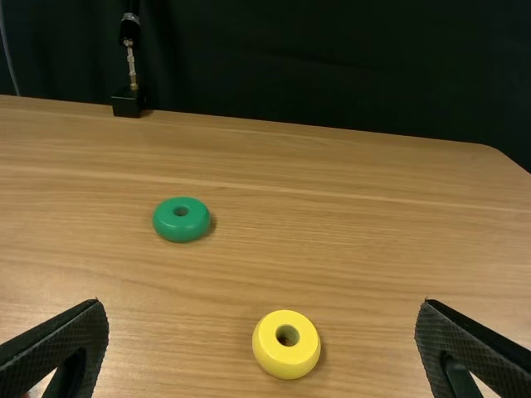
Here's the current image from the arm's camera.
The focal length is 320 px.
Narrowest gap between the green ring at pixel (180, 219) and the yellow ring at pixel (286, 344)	11.4 cm
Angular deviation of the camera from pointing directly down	55 deg
